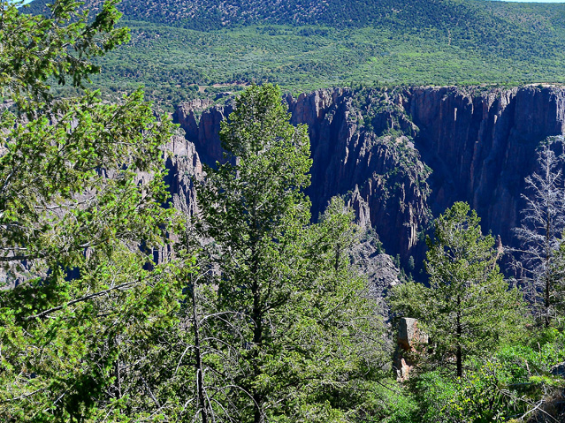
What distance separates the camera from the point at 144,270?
6.11 metres

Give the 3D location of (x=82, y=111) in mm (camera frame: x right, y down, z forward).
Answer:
(-1923, -1004, 5515)

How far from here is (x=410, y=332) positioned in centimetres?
2656

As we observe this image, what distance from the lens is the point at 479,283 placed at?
17.9m

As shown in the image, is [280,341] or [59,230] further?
[280,341]

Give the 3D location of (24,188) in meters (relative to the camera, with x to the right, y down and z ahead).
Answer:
(-2.35, -0.24, 5.34)

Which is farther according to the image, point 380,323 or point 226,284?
point 380,323

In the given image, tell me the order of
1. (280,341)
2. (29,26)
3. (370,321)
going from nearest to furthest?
1. (29,26)
2. (280,341)
3. (370,321)

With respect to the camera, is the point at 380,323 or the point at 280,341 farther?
the point at 380,323

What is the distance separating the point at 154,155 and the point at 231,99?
67.9 m

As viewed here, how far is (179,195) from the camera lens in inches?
2623

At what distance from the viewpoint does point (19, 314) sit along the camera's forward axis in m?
5.42

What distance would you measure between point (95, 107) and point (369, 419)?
13883 millimetres

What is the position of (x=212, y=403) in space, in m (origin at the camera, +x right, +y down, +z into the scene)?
(-0.86, 2.52, 7.35)

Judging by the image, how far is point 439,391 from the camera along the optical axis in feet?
43.1

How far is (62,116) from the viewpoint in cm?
583

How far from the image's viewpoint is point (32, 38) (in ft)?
18.3

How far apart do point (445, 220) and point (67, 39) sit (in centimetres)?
1547

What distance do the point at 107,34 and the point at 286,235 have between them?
227 inches

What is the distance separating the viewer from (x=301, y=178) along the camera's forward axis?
11.5 meters

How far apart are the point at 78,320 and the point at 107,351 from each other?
1.79 ft

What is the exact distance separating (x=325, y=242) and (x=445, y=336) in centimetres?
564

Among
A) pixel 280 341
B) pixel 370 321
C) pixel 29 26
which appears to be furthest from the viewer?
pixel 370 321
